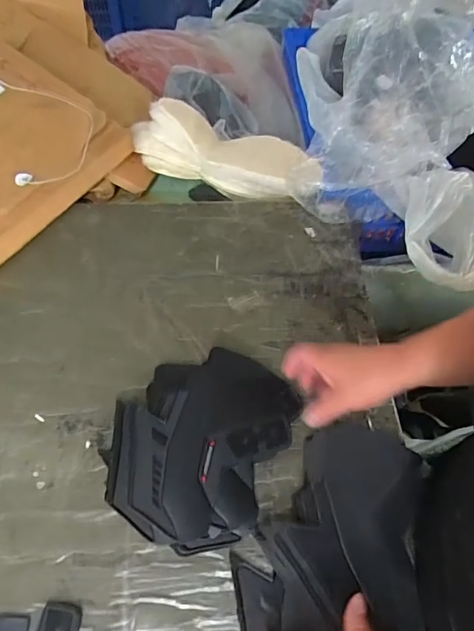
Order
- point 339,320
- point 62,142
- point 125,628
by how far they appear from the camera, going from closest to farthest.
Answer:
point 125,628
point 339,320
point 62,142

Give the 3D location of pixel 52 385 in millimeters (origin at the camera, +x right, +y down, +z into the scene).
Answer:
(-217, 82, 534)

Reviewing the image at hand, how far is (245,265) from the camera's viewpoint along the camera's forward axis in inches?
24.86

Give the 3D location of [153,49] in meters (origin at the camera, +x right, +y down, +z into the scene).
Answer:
(-0.169, -0.543, 0.897)

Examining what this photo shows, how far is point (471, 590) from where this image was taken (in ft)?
0.86

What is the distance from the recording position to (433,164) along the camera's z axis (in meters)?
0.63

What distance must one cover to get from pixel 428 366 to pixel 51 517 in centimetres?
40.1

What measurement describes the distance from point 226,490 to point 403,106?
57.6 cm

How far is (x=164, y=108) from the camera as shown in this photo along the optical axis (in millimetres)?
673

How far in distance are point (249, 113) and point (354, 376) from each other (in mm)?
568

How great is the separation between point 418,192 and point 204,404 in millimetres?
413

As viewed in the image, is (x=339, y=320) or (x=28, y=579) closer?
(x=28, y=579)

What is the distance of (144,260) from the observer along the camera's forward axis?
24.18 inches

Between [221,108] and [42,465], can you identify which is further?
[221,108]

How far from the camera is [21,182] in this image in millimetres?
624

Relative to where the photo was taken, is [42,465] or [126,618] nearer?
[126,618]

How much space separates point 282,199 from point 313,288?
0.17 m

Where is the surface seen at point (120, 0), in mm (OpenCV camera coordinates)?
(-565, -1536, 2138)

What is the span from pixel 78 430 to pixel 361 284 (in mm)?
403

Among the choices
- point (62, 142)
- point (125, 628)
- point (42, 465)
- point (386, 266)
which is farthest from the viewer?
point (386, 266)

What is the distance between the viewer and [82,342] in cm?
55.9

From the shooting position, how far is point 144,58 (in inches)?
35.05

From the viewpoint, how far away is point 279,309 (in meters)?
0.59
